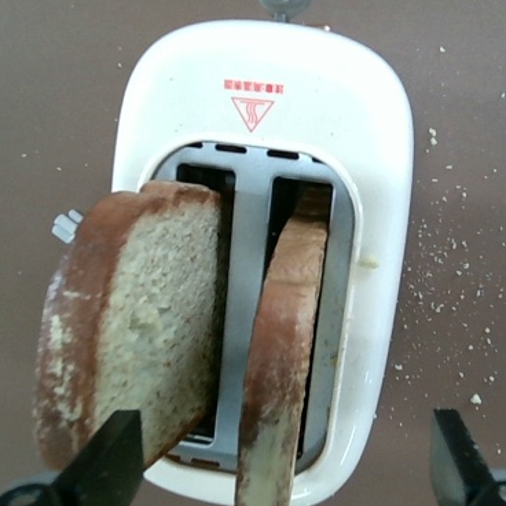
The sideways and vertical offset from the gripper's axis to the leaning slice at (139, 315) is 5 cm left and 3 cm up.
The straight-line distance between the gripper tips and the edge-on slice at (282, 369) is 2 cm.
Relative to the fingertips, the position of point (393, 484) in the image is lower.
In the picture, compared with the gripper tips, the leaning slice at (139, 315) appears higher.
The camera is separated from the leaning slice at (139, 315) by 18 cm.
